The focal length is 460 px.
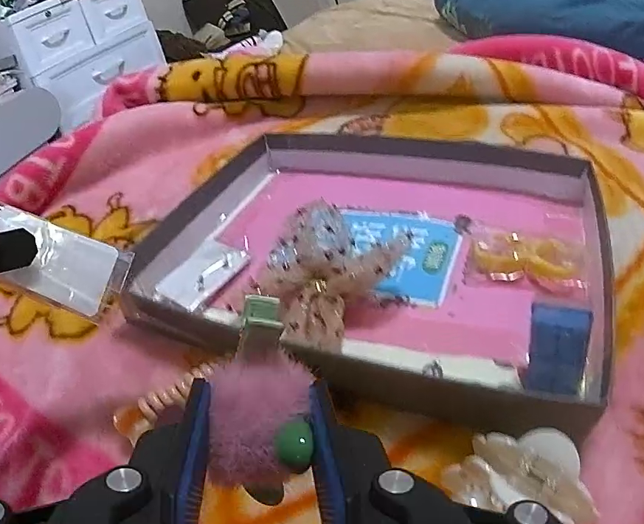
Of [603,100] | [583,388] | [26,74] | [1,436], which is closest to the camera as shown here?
[583,388]

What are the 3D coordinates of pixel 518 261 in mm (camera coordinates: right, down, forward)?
(126, -1, 270)

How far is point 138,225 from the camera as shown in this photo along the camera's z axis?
418 mm

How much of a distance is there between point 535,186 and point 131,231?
14.50 inches

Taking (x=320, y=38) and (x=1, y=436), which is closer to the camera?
(x=1, y=436)

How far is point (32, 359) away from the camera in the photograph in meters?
0.29

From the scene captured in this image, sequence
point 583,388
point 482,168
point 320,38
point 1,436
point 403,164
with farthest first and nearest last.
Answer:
1. point 320,38
2. point 403,164
3. point 482,168
4. point 1,436
5. point 583,388

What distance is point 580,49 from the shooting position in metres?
0.44

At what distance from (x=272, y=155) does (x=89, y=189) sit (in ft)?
0.78

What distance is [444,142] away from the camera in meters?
0.36

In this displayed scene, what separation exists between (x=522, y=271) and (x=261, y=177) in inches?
10.29

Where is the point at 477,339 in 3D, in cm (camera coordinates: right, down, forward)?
(9.0, 4.3, 24.6)

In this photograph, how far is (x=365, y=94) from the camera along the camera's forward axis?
52.8 centimetres

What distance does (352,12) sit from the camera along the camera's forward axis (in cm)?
121.8

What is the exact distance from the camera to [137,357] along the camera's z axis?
0.28 meters

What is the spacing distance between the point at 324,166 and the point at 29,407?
0.33 meters

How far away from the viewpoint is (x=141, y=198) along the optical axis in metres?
0.45

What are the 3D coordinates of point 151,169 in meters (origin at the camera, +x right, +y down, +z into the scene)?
(-0.198, -0.111, 0.500)

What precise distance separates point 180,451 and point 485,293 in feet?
0.75

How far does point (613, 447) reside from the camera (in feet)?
0.59

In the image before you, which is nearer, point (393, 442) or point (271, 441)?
point (271, 441)

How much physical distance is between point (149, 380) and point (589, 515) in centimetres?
25.2
